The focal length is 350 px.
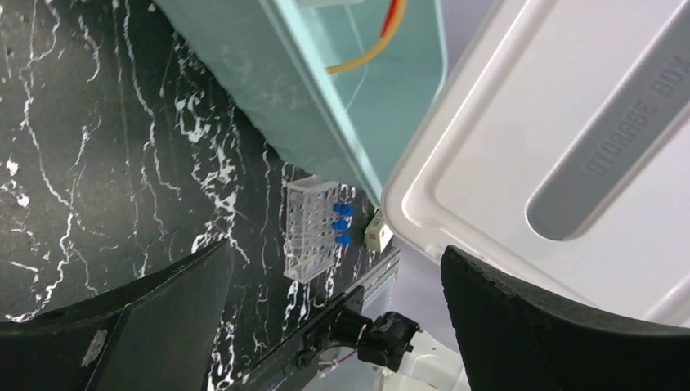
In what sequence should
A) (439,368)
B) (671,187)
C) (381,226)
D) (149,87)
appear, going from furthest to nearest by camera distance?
(381,226) → (439,368) → (149,87) → (671,187)

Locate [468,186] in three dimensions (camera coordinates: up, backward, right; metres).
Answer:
(0.006, -0.233, 0.081)

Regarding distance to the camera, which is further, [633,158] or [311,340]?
[311,340]

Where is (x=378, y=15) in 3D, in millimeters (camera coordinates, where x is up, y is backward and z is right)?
(204, -401, 37)

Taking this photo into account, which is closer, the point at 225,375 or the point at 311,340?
the point at 225,375

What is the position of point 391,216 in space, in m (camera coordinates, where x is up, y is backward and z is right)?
(-0.015, -0.247, 0.032)

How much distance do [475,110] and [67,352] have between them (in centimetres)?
22.8

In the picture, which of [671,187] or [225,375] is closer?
[671,187]

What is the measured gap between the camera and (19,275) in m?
0.225

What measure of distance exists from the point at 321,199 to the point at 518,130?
296 millimetres

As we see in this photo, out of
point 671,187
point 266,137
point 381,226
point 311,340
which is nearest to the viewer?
point 671,187

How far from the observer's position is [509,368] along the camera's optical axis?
0.240ft

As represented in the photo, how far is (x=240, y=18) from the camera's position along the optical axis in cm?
21.4

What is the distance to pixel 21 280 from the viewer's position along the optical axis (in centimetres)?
22.7

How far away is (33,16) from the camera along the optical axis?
206 millimetres

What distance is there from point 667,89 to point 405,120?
0.817ft

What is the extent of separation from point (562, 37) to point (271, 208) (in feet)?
1.093

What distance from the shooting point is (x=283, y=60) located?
0.742 feet

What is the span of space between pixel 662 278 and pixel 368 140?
11.30 inches

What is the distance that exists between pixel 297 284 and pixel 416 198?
0.331 meters

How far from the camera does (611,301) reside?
0.217 metres

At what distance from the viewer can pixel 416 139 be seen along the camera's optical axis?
0.786 ft

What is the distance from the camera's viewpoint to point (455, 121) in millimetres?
227
